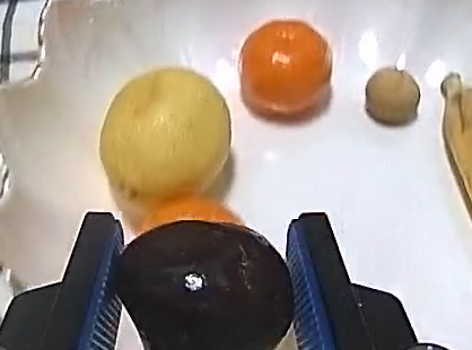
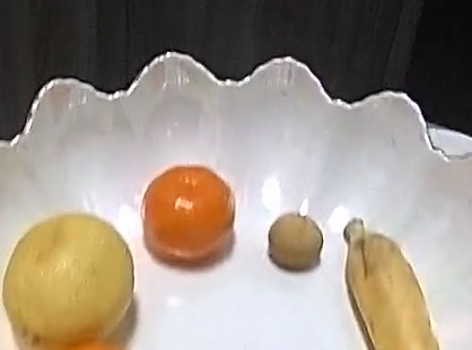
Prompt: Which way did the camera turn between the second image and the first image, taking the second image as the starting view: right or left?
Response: left

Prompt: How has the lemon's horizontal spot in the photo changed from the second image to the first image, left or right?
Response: right

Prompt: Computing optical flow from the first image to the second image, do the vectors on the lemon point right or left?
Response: left

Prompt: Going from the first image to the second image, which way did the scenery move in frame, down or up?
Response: down

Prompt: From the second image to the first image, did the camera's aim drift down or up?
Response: down

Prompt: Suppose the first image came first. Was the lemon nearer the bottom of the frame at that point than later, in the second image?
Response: no

